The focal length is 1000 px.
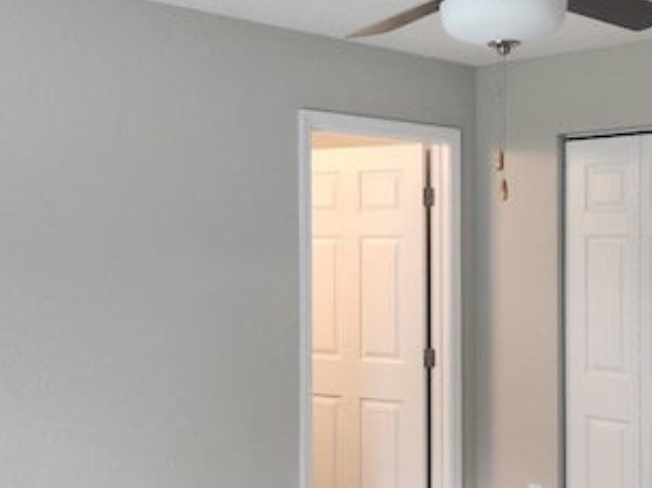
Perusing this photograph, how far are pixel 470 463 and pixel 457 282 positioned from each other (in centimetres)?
80

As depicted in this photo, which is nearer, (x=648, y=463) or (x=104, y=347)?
(x=104, y=347)

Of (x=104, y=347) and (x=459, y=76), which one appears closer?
(x=104, y=347)

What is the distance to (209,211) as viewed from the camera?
136 inches

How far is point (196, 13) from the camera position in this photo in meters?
3.43

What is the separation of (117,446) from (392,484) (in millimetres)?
1535

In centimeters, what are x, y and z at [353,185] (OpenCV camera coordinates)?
(13, -26, 445)

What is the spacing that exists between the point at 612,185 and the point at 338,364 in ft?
4.80

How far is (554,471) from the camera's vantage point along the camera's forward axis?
4.05 m

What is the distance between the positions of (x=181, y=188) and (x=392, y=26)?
1.29 metres

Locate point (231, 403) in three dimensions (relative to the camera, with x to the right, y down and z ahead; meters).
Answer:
(-0.33, 0.56, 3.52)

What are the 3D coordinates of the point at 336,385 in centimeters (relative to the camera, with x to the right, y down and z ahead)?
(5, 64, 453)

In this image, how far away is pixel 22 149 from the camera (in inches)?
120

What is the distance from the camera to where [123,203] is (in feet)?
10.7

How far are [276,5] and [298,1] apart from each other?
104mm

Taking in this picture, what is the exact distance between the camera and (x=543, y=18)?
1.89 m

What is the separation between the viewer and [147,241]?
130 inches

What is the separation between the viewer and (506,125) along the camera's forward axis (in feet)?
13.9

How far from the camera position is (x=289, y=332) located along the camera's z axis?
367 centimetres

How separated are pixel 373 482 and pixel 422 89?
174 centimetres

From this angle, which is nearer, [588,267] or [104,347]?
[104,347]
